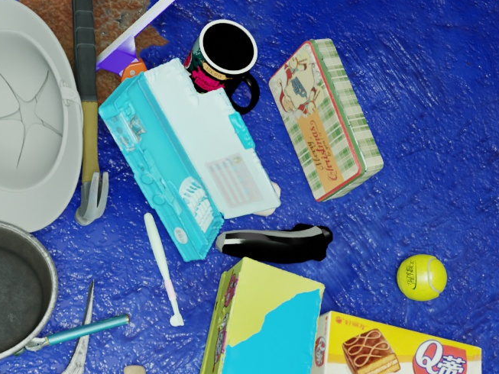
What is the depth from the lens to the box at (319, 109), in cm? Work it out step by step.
Opposite edges: (295, 51), (353, 188)
Real span across the view: about 20.8 cm
Apparent span = sqrt((353 - 295)^2 + (188 - 51)^2) = 149 px
Focal length: about 700 px
Distance from the camera = focal length * real span / apparent span = 700 * 20.8 / 149 = 97.7 cm
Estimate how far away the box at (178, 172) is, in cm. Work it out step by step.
Opposite edges: (116, 87), (209, 251)
Real span across the view: about 22.5 cm
Apparent span = sqrt((209 - 116)^2 + (251 - 87)^2) = 189 px
Distance from the camera = focal length * real span / apparent span = 700 * 22.5 / 189 = 83.3 cm
